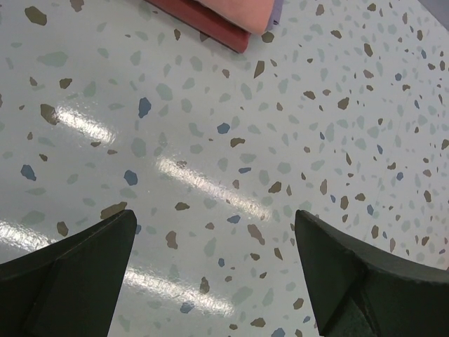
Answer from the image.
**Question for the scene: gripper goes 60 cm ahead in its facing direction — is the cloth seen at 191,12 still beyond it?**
No.

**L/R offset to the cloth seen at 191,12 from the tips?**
Left by 3.0 cm.

